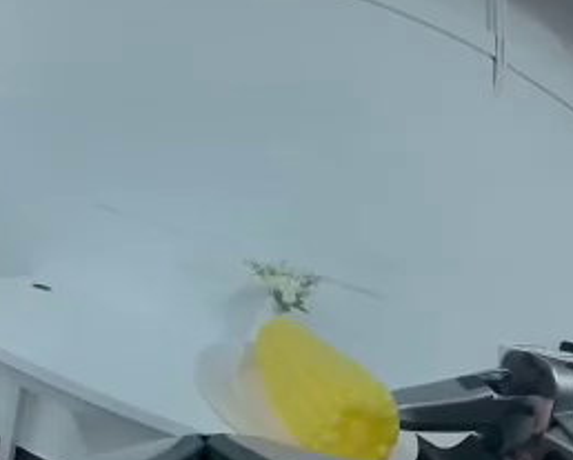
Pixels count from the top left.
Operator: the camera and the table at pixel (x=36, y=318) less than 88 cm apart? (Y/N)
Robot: Y
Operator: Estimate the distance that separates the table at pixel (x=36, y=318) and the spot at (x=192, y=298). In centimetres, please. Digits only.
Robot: 54.3
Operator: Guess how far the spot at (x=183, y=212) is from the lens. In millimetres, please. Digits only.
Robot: 1123
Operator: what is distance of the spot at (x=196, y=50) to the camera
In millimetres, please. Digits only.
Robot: 1207
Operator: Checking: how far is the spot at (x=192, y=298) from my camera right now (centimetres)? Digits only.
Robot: 109.2
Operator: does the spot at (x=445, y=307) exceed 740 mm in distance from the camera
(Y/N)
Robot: Y
